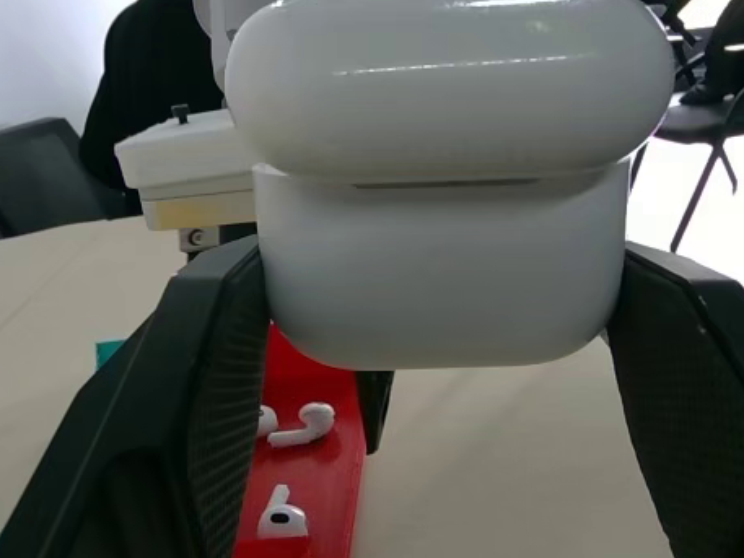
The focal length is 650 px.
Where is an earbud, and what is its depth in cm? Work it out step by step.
Location: (318, 417)
Endpoints: (283, 446), (330, 406)
Size in the image = sqrt((330 - 283)**2 + (446 - 406)**2) = 62 px
Actual size ~ 2.9 cm
Depth = focal length * actual size / size in the image = 650 * 2.9 / 62 = 30.4 cm
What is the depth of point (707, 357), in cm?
6.7
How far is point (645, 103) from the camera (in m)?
0.074
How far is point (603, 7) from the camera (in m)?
0.075
